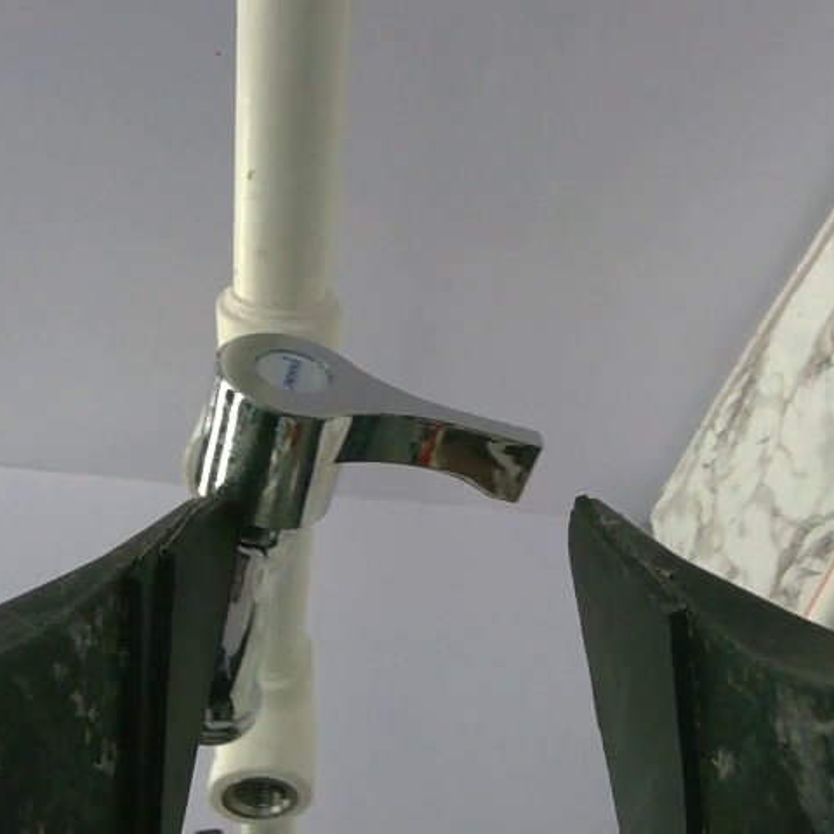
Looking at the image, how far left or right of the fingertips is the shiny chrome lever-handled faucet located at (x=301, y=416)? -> left by 1.9cm
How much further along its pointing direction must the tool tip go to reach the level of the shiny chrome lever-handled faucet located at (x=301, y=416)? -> approx. 1.4cm
